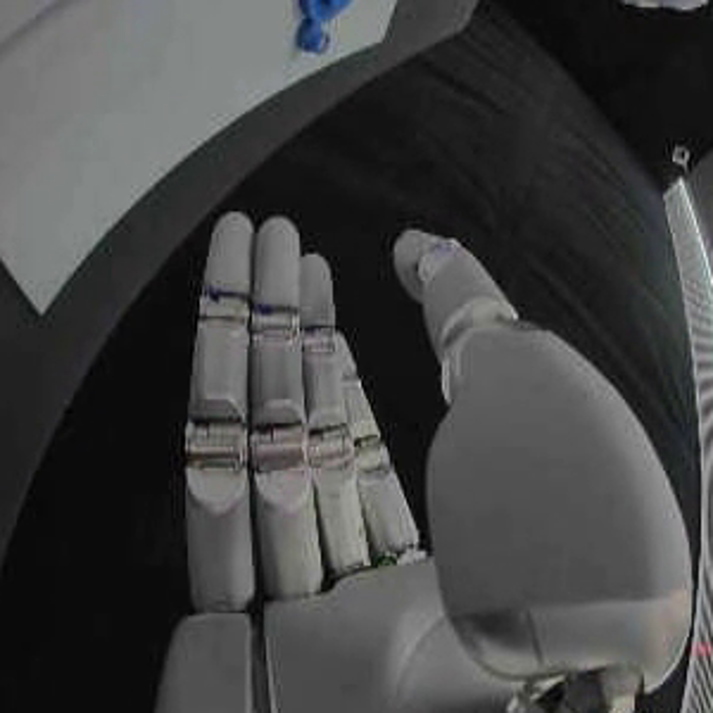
Question: Which of these is closer to the viewer: the surface at (699, 426) or the surface at (588, 150)?
Answer: the surface at (699, 426)

Question: Which of these is closer to the viewer: the surface at (550, 98) or the surface at (611, 241)?
Answer: the surface at (611, 241)

Question: Which of these is closer to the viewer: the surface at (614, 117) or the surface at (583, 314)?
Answer: the surface at (583, 314)

Question: What distance is the surface at (467, 105) from the camera at? Roughly is fine.
Answer: 110 centimetres

Question: Measure how far the surface at (583, 314) and the surface at (614, 117) are from each other. Roughly is fine.
Answer: 211 centimetres

